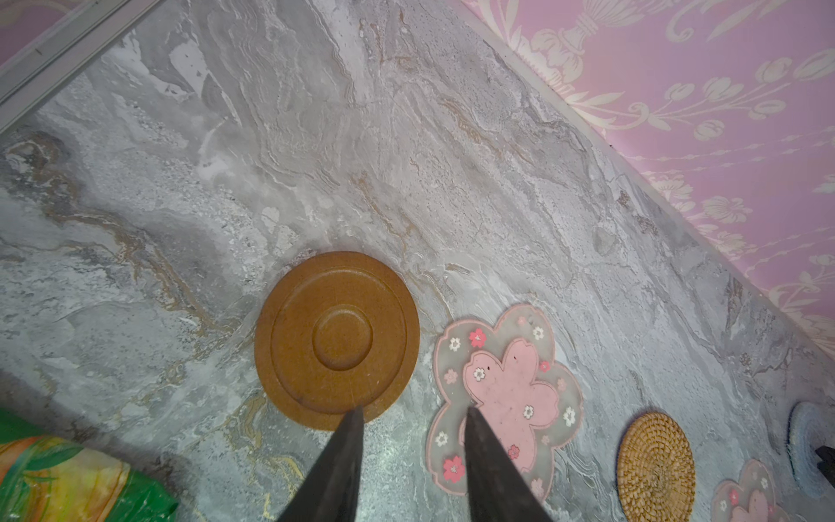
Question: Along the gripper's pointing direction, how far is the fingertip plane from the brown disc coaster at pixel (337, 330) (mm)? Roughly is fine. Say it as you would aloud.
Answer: ninety-six millimetres

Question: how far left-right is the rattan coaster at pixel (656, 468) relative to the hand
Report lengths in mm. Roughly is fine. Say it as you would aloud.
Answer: two hundred thirty-eight millimetres right

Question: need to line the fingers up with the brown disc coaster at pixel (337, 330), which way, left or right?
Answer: left

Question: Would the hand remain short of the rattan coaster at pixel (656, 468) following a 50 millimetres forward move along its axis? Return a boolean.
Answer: true

